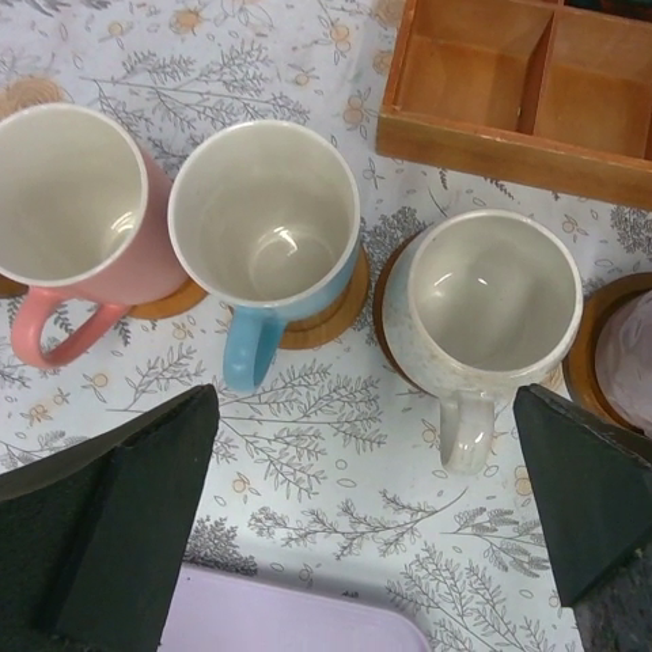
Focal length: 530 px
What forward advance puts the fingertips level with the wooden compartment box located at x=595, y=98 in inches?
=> 10.1 in.
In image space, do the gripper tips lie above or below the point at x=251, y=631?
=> Above.
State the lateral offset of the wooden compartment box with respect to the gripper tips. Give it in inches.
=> Right by 5.8 in.
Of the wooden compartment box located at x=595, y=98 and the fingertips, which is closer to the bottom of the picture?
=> The fingertips.
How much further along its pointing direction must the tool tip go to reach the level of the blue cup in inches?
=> 6.4 in.
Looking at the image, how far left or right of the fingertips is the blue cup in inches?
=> Left by 2.3 in.
